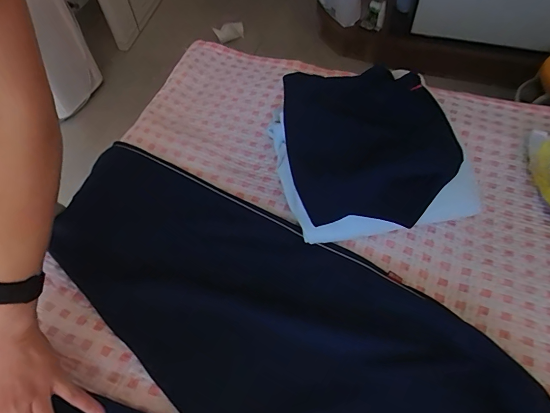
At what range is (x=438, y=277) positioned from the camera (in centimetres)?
51.6

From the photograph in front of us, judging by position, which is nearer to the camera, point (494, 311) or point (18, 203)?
point (18, 203)

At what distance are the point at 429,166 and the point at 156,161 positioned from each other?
414 millimetres

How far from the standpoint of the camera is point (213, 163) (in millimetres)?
625

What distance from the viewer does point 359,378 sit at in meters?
0.43

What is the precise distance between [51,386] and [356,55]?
157.8 centimetres

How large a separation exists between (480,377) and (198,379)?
0.31m

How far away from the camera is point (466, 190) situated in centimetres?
54.7

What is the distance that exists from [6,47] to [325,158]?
36.9 cm

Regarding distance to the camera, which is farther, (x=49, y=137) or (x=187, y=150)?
(x=187, y=150)

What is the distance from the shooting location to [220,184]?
59.7 centimetres

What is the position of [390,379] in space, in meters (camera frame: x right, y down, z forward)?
(0.127, 0.191, 0.420)

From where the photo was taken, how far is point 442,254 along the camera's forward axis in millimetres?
531

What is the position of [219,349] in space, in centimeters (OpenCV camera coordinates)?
(-6.7, 17.2, 45.8)

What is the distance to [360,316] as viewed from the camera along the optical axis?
455 mm

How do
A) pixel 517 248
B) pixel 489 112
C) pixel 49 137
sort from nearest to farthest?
pixel 49 137 < pixel 517 248 < pixel 489 112

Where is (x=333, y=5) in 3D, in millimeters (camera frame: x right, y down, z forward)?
(225, -771, 1457)

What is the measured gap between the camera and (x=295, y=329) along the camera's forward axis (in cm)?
46.2

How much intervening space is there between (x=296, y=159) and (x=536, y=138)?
0.41 meters

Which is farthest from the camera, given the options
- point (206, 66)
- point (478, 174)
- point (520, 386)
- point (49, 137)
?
point (206, 66)

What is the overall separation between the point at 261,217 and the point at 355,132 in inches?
7.07

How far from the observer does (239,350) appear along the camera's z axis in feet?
1.50

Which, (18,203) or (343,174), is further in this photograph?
(343,174)
